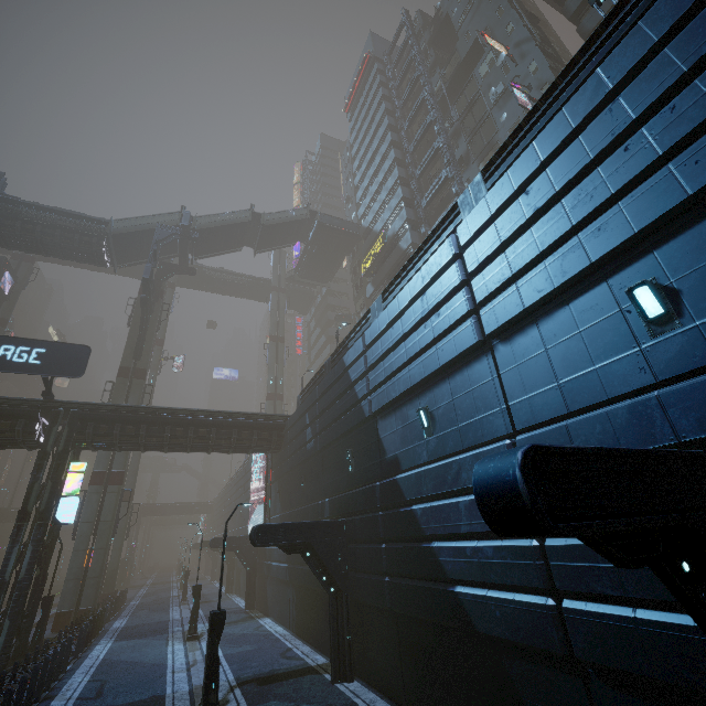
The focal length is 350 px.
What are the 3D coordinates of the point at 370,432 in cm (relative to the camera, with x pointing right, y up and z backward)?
(66, -309, -1362)

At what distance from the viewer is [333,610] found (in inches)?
498

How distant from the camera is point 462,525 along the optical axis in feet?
27.2

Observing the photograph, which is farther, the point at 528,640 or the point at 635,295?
the point at 528,640

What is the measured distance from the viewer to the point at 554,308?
7.09 m

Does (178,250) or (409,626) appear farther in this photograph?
(178,250)

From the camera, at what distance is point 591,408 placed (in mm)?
6375

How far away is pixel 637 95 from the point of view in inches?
235

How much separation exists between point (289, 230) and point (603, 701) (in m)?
43.8

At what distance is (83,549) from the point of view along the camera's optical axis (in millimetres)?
25266

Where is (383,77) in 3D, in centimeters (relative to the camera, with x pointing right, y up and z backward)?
(382, 3467, -4447)

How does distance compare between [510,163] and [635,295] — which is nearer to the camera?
[635,295]

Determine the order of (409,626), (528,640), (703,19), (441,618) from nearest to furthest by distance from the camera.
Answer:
(703,19) < (528,640) < (441,618) < (409,626)

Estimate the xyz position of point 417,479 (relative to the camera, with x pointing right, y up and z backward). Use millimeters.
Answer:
(1852, -3626, -10133)

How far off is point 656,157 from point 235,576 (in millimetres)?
44380

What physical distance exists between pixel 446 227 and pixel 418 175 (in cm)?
2644

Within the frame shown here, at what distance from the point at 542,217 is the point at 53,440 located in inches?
1000

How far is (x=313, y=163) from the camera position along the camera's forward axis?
7744cm

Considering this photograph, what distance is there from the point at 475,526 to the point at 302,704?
8.21 m

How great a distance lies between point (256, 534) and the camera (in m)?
12.6

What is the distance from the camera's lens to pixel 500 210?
8.60 meters

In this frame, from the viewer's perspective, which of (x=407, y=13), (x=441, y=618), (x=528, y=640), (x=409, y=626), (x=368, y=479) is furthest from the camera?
(x=407, y=13)

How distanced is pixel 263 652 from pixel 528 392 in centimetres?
1691
